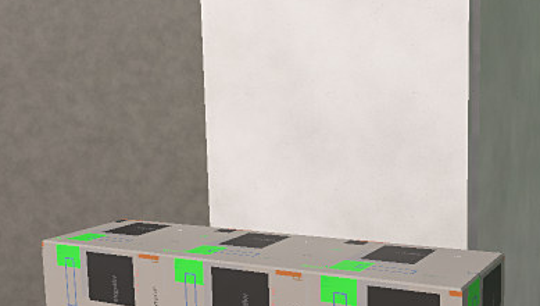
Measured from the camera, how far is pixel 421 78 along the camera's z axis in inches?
15.73

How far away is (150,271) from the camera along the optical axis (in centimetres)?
30.7

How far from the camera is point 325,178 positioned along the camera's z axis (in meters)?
0.429

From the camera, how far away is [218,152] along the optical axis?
45.9 cm

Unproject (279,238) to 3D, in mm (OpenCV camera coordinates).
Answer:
(4, 36, 327)

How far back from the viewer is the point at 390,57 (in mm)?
406

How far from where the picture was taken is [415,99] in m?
0.402

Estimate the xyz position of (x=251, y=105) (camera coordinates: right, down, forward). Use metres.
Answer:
(-0.010, -0.027, 0.445)

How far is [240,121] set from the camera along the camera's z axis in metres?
0.450

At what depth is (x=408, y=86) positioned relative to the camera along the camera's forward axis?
40.3 centimetres

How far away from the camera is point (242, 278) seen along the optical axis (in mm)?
285

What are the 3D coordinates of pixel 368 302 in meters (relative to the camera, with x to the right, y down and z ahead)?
(0.033, 0.050, 0.260)
